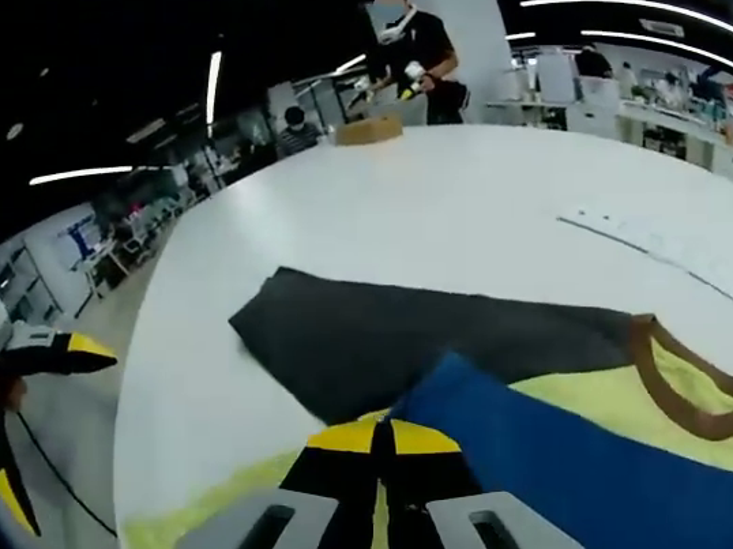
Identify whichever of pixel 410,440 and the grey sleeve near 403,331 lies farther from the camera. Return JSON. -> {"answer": "grey sleeve near 403,331"}
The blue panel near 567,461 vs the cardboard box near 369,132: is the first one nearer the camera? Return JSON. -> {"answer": true}
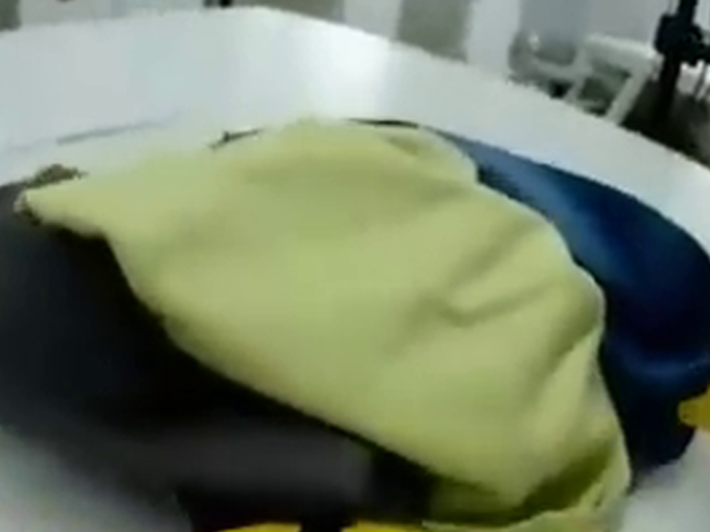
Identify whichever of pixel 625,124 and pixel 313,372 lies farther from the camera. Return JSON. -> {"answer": "pixel 625,124"}
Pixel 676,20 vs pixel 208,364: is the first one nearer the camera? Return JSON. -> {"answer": false}
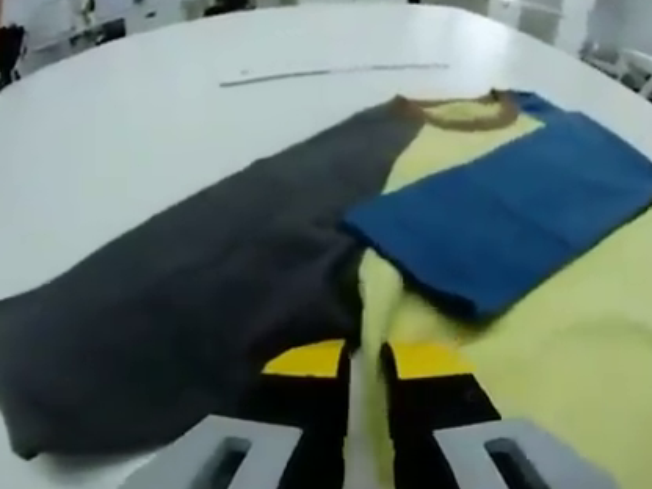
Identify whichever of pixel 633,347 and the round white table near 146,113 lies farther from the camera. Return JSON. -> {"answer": "round white table near 146,113"}
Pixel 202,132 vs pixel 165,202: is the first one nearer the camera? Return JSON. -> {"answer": false}
